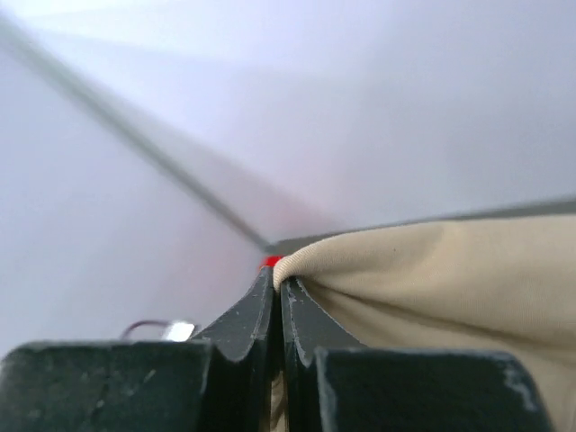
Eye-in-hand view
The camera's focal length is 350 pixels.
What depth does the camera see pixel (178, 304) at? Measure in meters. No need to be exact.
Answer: Approx. 0.99m.
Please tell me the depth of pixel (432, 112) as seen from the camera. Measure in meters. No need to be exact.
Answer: Approx. 0.62m.
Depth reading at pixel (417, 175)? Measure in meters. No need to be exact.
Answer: Approx. 0.76m.
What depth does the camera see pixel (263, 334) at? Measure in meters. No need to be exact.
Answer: Approx. 0.08m.
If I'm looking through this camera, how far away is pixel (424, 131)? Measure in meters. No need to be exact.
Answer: Approx. 0.66m.
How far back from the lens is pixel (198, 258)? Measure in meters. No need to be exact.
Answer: Approx. 1.05m.
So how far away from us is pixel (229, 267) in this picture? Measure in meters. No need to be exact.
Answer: Approx. 1.12m.
